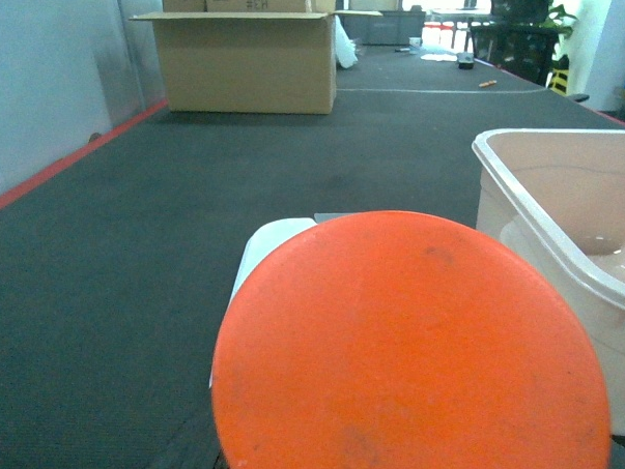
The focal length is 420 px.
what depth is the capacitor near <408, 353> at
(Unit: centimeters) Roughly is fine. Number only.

7

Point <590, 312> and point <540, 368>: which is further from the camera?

point <590, 312>

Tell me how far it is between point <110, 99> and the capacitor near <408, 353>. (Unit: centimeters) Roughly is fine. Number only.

123

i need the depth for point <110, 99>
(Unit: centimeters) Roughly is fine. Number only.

111

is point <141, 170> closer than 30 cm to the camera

no

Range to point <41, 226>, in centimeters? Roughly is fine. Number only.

63

